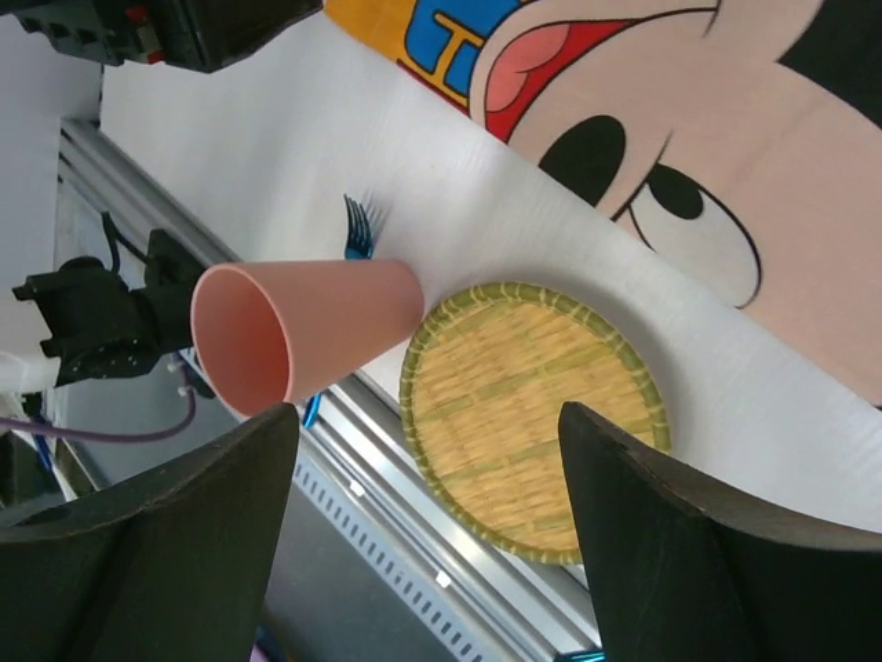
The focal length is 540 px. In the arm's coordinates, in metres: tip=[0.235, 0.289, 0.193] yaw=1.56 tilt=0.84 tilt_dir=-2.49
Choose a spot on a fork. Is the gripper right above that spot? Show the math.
Fork: at (360, 237)
Where the gripper would land: (619, 307)
Gap right in the image ~ -0.186 m
Gap up in the image ~ 0.029 m
Image right, in the arm's axes = (cos(yaw), sin(yaw)) = (cos(1.56), sin(1.56)) = (0.011, 1.000)
Image up, in the arm's axes = (-sin(yaw), cos(yaw)) = (-1.000, 0.011)
Move = gap right * image right + gap up * image up = -0.186 * (0.011, 1.000) + 0.029 * (-1.000, 0.011) = (-0.031, -0.186) m
Target = tip + move = (0.235, 0.289) + (-0.031, -0.186) = (0.204, 0.103) m
Length of the move = sqrt((-0.031)**2 + (-0.186)**2) = 0.189 m
Lined up (within 0.02 m)? 0.189 >= 0.02, so no
